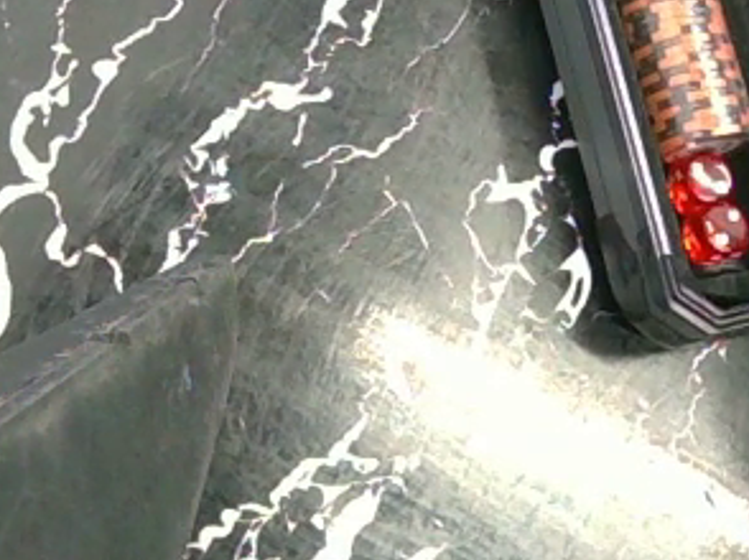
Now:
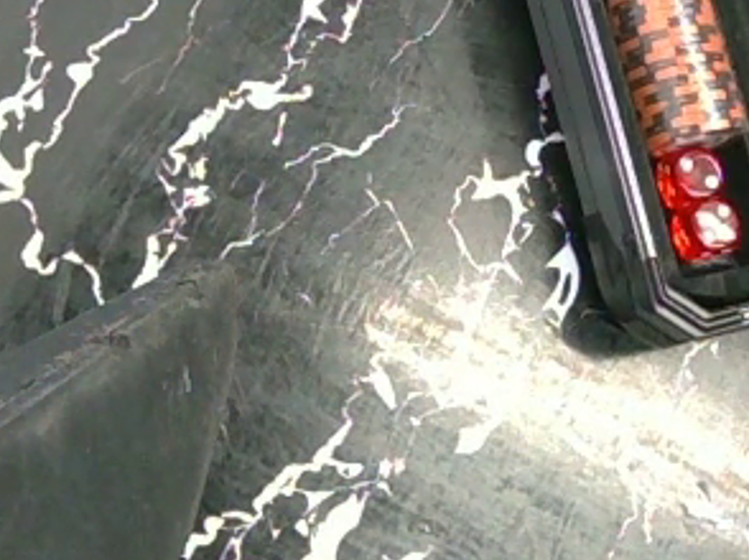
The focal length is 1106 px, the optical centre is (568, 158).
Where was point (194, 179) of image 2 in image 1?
[216, 176]
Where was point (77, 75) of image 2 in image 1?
[103, 72]
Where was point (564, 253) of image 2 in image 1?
[576, 256]
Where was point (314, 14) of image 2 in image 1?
[334, 18]
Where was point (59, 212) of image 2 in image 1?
[83, 205]
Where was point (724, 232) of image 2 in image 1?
[733, 237]
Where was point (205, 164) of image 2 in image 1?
[226, 161]
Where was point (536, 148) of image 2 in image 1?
[549, 154]
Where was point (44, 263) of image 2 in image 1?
[67, 255]
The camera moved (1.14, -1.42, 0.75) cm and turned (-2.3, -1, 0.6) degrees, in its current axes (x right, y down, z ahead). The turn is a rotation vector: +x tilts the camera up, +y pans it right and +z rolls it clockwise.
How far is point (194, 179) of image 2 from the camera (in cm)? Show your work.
Match in image 1: (216, 176)
Lens distortion: small
Without the rotation = (216, 176) rotated by (2.3, 1, -0.6) degrees = (237, 135)
Shift in y = 135 - 179 = -44 px
Pixels from centre = 135 - 158 = -23 px
Depth = (focal length * move down - pixels from centre * move ahead) / shift = (1106 * (-1.42) - (-23) * 0.75) / (-44) = (-1570.52 - (-17.25)) / (-44) = -1553.27 / (-44) = 35.3 cm
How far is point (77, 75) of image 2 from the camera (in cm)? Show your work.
Match in image 1: (103, 72)
Lens distortion: small
Without the rotation = (103, 72) rotated by (2.3, 1, -0.6) degrees = (123, 33)
Shift in x = 123 - 77 = 46 px
Pixels from centre = 123 - 568 = -445 px
Depth = (focal length * move right - pixels from centre * move ahead) / shift = (1106 * 1.14 - (-445) * 0.75) / 46 = (1260.84 - (-333.75)) / 46 = 1594.59 / 46 = 34.7 cm
